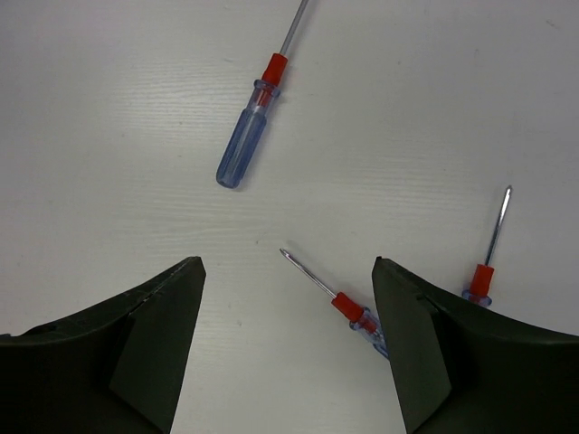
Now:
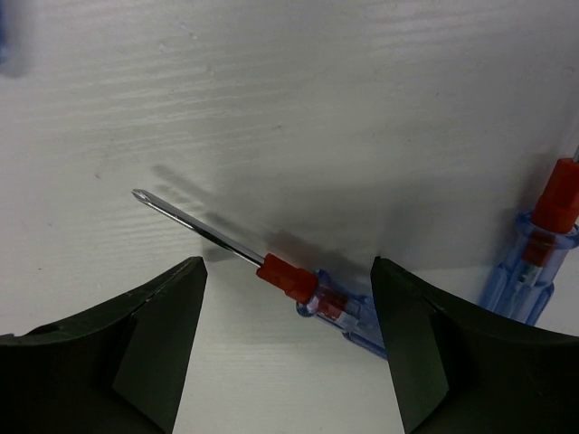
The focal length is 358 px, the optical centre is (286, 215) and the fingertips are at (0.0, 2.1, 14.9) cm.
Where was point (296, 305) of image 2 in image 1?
[349, 323]
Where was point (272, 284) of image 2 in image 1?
[338, 309]
